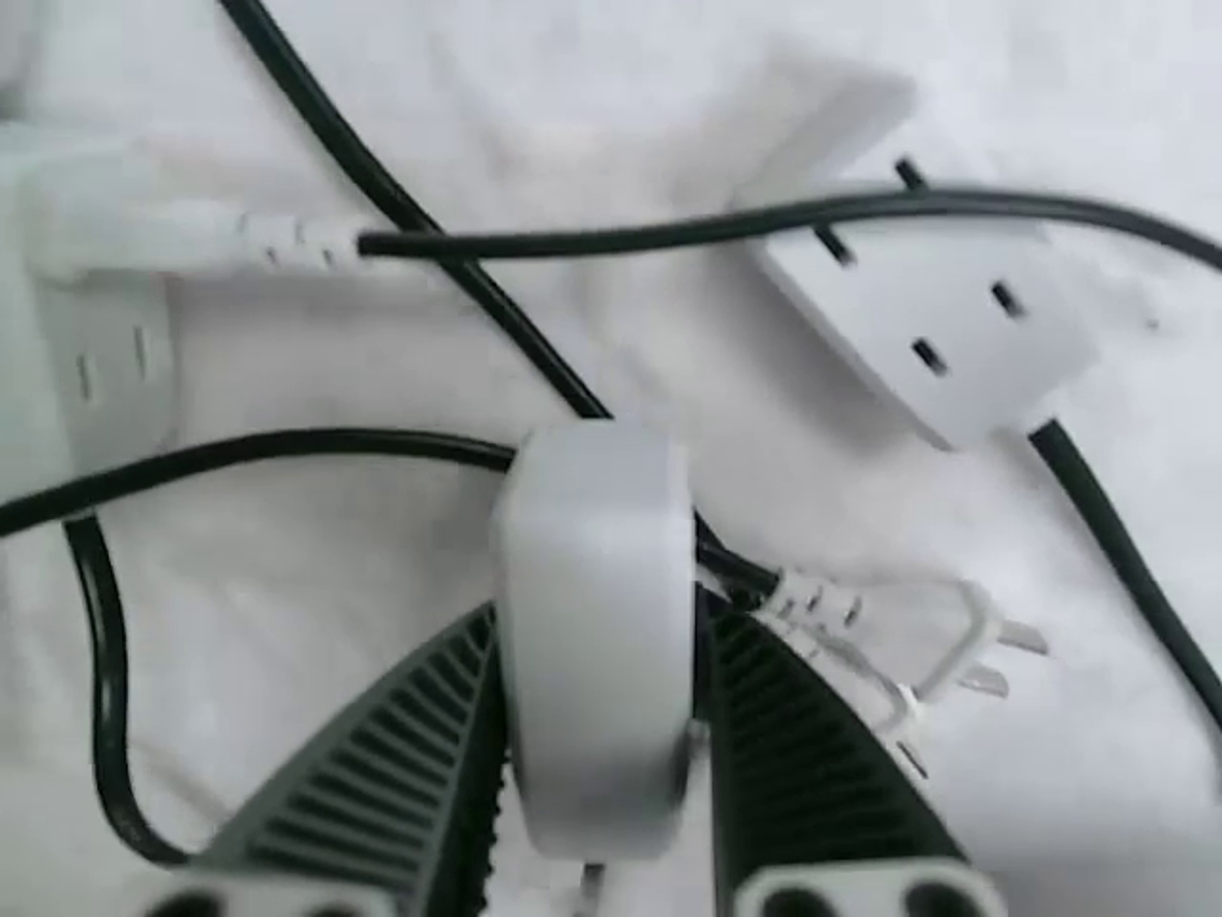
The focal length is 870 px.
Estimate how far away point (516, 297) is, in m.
0.12
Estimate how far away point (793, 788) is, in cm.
8.7
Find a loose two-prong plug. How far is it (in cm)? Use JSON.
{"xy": [934, 642], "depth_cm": 16.1}
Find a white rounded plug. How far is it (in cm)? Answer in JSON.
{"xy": [592, 554], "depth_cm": 9.8}
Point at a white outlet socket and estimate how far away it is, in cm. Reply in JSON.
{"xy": [934, 304], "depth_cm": 12.0}
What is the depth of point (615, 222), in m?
0.12
